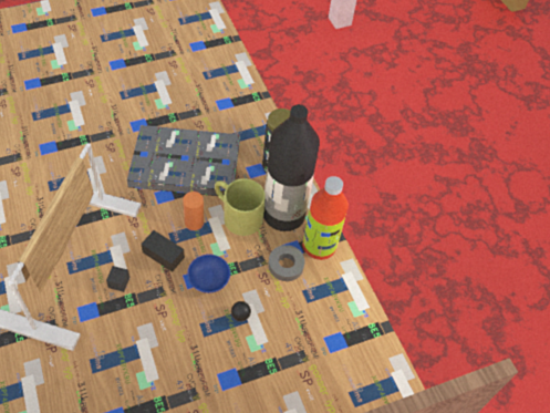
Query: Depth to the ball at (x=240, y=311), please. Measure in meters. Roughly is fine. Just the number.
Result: 1.2
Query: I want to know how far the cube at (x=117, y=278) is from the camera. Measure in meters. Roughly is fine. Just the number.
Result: 1.2
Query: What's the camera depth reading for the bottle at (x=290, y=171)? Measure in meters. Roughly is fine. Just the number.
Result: 1.2
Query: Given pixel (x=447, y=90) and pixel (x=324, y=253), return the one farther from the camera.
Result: pixel (x=447, y=90)
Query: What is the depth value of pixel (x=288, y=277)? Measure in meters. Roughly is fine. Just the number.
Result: 1.3
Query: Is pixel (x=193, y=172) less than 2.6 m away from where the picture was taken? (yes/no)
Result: Yes.
